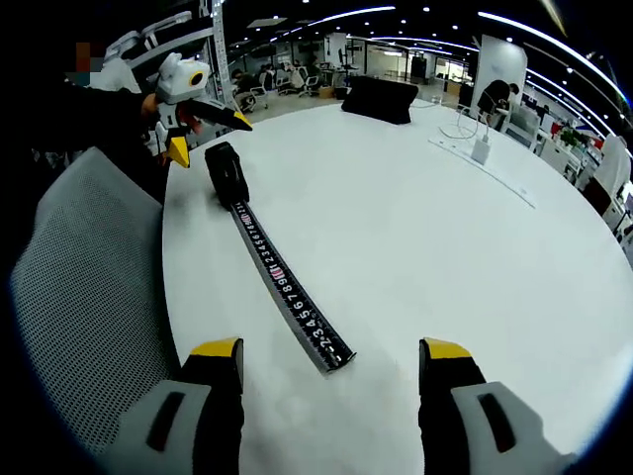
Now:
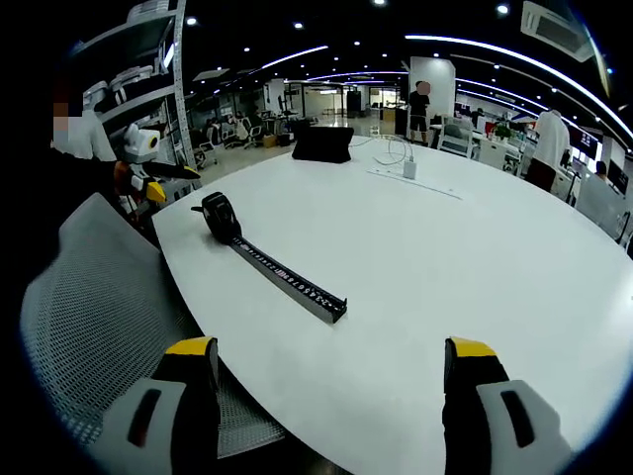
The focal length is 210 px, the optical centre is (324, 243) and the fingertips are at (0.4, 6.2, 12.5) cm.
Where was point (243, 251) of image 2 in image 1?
[240, 221]
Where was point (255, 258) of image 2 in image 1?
[247, 232]
